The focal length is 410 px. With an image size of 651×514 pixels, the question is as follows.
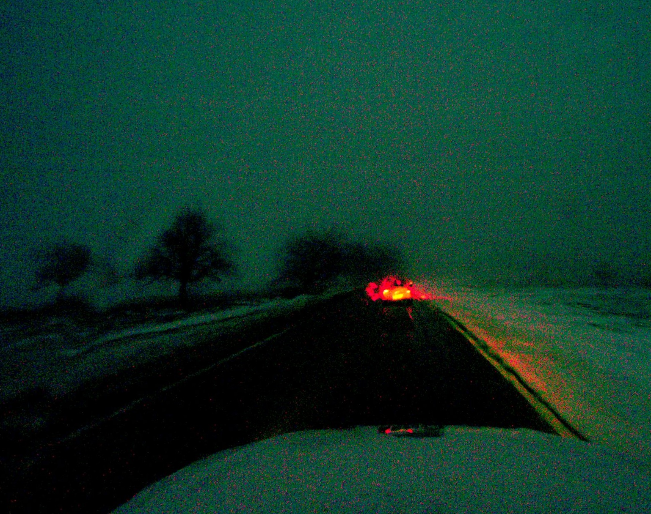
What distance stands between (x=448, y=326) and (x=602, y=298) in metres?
18.0

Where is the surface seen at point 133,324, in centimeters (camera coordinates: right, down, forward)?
(-765, 285, 1902)

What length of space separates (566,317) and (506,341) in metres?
7.58

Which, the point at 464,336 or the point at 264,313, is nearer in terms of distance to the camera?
the point at 464,336

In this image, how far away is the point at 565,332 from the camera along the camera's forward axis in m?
10.2

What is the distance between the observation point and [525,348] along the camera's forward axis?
7464mm

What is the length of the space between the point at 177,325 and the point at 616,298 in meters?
23.9

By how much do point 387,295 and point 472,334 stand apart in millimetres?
11181

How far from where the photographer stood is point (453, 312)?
1502 cm

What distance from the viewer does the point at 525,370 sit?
227 inches

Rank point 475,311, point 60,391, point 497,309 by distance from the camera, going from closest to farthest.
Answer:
point 60,391
point 475,311
point 497,309

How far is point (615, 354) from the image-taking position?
7.10m

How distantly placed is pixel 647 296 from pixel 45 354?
3025 cm

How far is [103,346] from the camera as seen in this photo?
11.7m

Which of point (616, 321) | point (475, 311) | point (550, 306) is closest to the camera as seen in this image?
point (616, 321)

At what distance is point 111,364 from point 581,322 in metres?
13.0

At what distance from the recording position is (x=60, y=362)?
31.6 ft

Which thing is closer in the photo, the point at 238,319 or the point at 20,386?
the point at 20,386

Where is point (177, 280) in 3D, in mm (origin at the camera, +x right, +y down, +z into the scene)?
(-9066, 1567, 28913)

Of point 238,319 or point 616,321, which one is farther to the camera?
point 238,319

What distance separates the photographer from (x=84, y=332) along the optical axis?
53.6 feet

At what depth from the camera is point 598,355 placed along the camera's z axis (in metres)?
7.10

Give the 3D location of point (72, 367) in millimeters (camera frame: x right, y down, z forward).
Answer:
(-4414, 1991, 8456)
